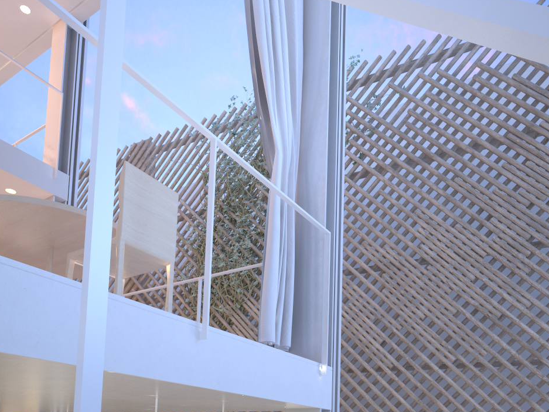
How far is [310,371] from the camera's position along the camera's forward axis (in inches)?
64.0

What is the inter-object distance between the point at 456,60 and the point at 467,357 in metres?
2.28

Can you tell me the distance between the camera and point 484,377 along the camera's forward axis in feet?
9.88

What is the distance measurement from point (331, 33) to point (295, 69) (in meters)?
0.30

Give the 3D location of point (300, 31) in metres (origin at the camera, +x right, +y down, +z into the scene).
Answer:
(0.10, -0.63, 2.34)

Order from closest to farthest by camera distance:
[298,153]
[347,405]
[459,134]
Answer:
1. [298,153]
2. [347,405]
3. [459,134]

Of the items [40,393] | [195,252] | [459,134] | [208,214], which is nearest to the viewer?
[208,214]

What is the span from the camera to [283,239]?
6.23 ft

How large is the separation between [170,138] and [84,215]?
4.01 m

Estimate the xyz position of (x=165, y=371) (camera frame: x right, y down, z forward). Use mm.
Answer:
(-255, 360, 1073)

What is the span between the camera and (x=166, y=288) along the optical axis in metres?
4.67

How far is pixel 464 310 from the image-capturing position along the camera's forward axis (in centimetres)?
327

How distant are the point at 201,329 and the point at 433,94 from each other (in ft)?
11.0

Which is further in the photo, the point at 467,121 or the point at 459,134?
the point at 459,134

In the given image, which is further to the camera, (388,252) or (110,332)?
(388,252)

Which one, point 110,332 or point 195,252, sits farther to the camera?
point 195,252

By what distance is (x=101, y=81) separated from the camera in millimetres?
408

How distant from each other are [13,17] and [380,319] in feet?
10.1

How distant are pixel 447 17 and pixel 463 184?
11.9ft

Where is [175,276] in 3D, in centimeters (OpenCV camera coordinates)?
(-91, 61, 453)

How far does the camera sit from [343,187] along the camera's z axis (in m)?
2.16

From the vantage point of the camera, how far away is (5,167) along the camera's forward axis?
9.72 feet

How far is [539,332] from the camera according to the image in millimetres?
3056
